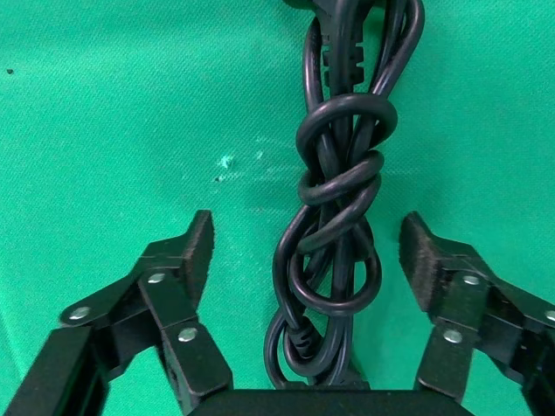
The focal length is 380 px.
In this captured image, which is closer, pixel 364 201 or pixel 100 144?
pixel 364 201

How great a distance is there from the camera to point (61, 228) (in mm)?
200

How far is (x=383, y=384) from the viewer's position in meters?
0.199

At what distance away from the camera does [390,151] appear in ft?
0.554

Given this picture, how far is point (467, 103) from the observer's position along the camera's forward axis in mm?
159

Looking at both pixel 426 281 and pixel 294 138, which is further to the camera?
pixel 294 138

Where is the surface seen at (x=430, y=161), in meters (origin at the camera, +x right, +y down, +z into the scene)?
(0.068, -0.021, 0.168)

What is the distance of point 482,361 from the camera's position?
18.6cm

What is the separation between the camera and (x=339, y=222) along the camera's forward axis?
0.443 feet

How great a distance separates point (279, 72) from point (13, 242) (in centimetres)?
16.8

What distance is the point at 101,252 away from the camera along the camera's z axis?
0.659ft

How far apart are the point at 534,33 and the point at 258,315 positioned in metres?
0.176

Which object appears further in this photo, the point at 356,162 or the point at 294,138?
the point at 294,138

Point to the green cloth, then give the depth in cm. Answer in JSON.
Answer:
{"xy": [71, 113], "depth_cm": 18.3}

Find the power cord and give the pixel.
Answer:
(339, 217)

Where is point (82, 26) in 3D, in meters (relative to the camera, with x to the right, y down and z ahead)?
(-0.087, -0.081, 0.172)

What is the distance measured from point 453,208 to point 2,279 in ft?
0.794

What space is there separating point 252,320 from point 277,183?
2.93 inches

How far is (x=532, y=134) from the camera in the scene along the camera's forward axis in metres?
0.159
